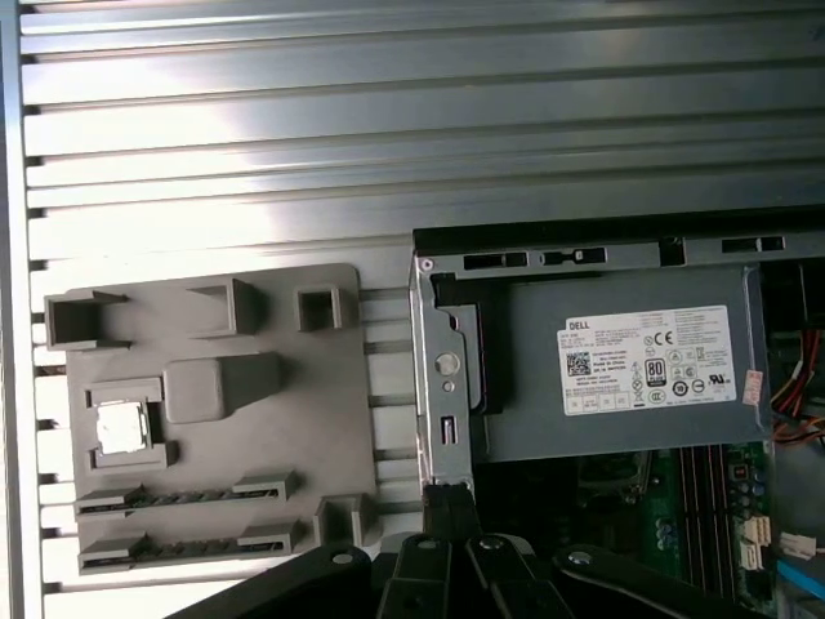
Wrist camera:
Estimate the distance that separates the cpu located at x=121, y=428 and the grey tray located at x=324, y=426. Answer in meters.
0.142 meters.
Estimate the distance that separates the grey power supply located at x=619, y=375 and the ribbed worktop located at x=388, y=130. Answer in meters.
0.259 meters.
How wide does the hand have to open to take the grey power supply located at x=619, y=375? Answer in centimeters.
7.8 centimeters.
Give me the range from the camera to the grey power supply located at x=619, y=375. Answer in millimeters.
224 millimeters.
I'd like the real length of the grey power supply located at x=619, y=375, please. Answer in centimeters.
11.4 centimeters.
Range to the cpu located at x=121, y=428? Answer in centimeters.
35.9 centimeters.
